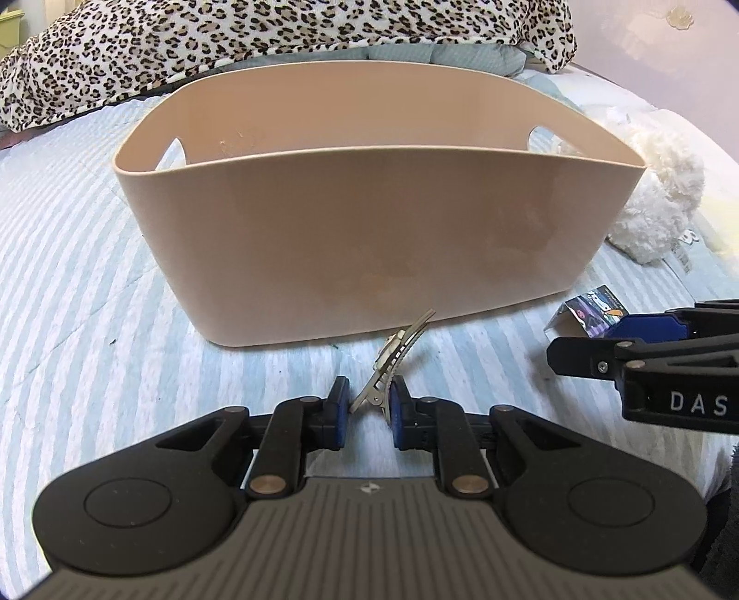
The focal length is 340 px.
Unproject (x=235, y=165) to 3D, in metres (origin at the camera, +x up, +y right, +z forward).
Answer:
(0.041, -0.041, 0.094)

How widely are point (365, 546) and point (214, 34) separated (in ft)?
2.365

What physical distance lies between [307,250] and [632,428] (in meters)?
0.224

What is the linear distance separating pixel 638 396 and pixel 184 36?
0.755 metres

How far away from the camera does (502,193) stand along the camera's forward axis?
0.414 feet

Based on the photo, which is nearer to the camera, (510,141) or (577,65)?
(510,141)

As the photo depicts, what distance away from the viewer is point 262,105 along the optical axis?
0.236m

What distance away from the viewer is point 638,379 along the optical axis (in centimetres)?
8.1

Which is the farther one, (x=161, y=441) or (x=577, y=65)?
(x=577, y=65)

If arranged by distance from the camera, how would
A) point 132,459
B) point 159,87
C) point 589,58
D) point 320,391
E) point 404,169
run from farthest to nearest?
1. point 589,58
2. point 159,87
3. point 320,391
4. point 404,169
5. point 132,459

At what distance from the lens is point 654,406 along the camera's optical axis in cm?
7.6

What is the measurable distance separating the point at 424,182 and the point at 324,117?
19.3 cm

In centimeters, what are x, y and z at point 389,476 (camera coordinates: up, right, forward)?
(-8.2, 0.9, 14.7)

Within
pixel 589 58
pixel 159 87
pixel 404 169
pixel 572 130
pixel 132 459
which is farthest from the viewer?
pixel 589 58

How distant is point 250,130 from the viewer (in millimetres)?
247

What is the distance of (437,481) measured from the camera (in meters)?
0.063

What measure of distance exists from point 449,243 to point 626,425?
17.0 centimetres

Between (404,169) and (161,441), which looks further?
(404,169)

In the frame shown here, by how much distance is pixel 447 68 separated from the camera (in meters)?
0.254

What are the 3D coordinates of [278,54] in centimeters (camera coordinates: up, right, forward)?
(46.9, -17.6, 51.6)

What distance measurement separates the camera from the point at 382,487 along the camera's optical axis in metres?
0.060

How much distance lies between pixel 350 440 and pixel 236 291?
0.284 feet

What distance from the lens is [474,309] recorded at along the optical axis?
0.197 meters
